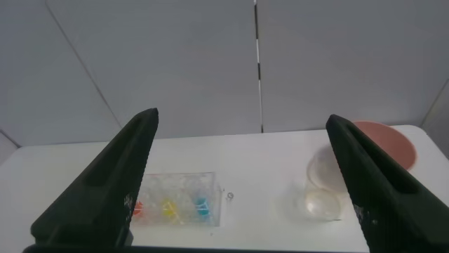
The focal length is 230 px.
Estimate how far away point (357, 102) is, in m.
0.54
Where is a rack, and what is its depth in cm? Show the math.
Location: (175, 184)
Edge pixels: (176, 224), (178, 173)
Apparent size = √((178 − 176)² + (224 − 173)²) = 51 px
True size ≈ 10.5 cm
Distance from the camera = focal length × true size ÷ apparent size = 230 × 10.5 ÷ 51 = 47.4 cm
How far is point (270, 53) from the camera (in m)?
0.46
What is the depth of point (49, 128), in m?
0.67
